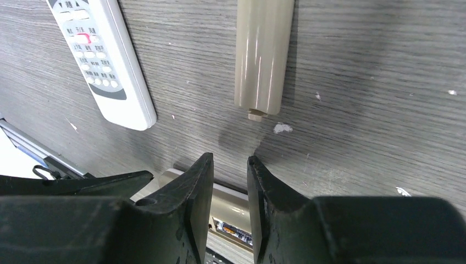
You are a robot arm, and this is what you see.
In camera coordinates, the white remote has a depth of fourteen centimetres.
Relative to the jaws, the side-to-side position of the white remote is eight centimetres left.
